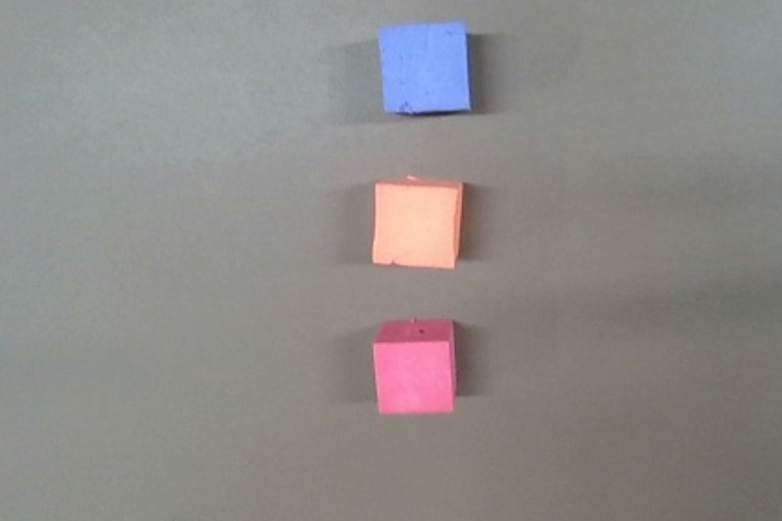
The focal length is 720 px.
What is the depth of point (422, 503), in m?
0.651
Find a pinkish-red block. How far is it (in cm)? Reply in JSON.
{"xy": [411, 348], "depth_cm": 55.4}
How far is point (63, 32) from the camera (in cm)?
55.9
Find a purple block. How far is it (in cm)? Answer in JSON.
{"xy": [424, 54], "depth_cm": 50.0}
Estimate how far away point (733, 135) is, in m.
0.564
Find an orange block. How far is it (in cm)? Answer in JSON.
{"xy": [420, 210], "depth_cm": 52.8}
